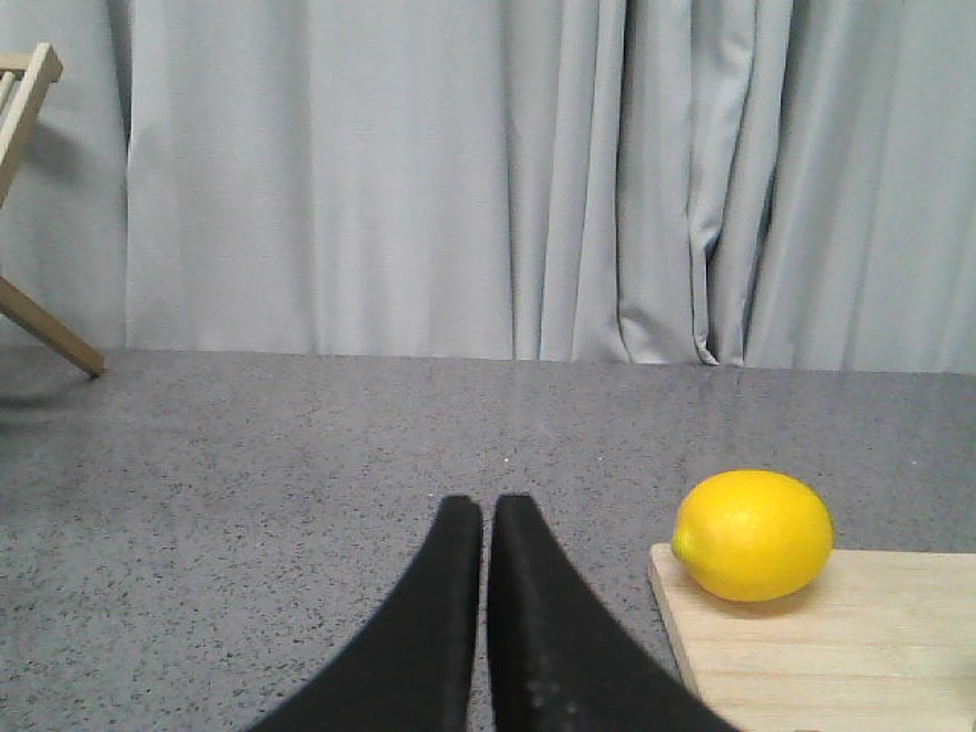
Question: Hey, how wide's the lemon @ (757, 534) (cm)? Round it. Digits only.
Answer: 8

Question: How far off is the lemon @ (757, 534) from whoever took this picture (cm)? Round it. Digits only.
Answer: 37

